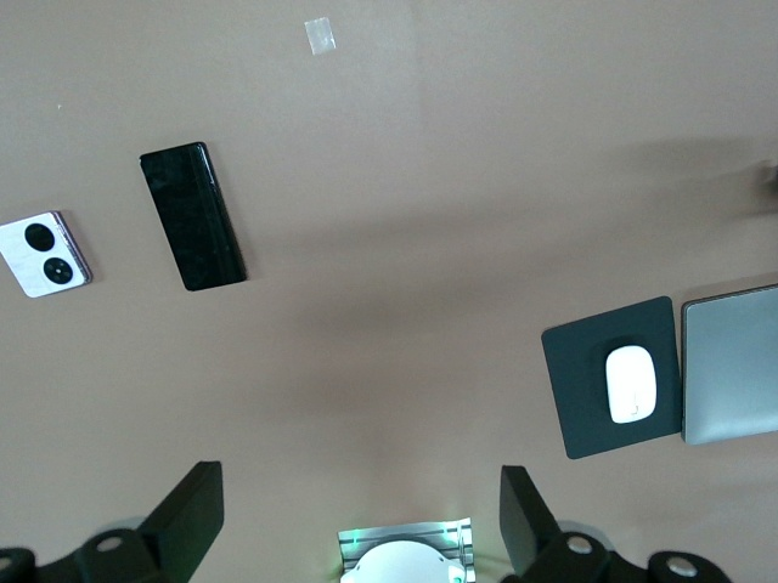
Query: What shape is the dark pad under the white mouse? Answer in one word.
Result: Rectangular
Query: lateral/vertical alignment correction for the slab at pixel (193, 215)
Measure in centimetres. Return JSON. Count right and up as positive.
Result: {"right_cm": -20.9, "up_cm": 12.1}
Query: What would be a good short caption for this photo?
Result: A gripper hovers above a few gadgets spread out on a beige surface.
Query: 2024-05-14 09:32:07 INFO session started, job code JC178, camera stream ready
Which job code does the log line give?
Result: Job code JC178
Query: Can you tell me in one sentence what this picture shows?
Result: A robot gripper's dark fingers reach over a beige surface holding a black phone-like slab, a small white device with two round black lenses, a white mouse on a dark pad, and a closed grey laptop-like object.
